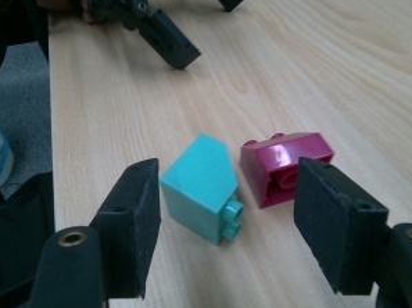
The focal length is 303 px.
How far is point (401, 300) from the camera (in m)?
0.06
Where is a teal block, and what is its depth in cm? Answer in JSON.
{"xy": [200, 186], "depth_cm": 12.2}
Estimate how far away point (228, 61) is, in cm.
22.7
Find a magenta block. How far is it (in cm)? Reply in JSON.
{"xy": [285, 167], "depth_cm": 12.7}
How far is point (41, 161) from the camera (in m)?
1.06
